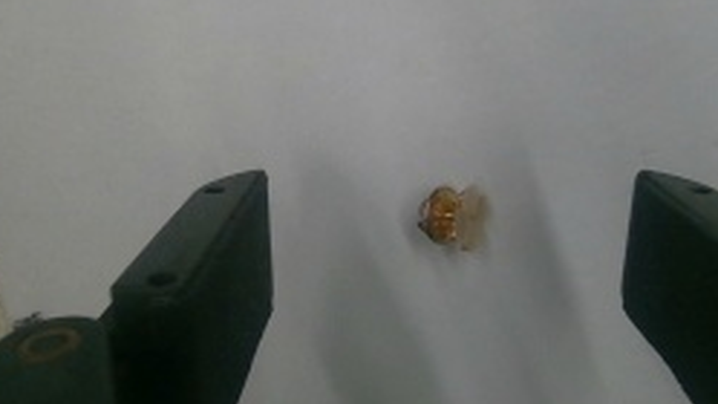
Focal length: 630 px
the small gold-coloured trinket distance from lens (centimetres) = 12.3
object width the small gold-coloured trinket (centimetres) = 1.3
